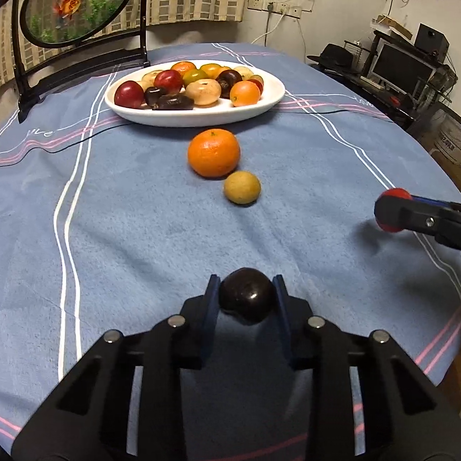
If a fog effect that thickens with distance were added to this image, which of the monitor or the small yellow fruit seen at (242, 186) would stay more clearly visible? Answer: the small yellow fruit
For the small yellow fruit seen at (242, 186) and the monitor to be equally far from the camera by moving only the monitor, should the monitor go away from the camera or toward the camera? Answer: toward the camera
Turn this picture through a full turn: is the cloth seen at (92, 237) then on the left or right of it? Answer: left
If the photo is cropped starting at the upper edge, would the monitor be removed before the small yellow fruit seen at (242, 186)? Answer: yes
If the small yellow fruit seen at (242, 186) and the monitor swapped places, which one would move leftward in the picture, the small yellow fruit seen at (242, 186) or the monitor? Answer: the monitor
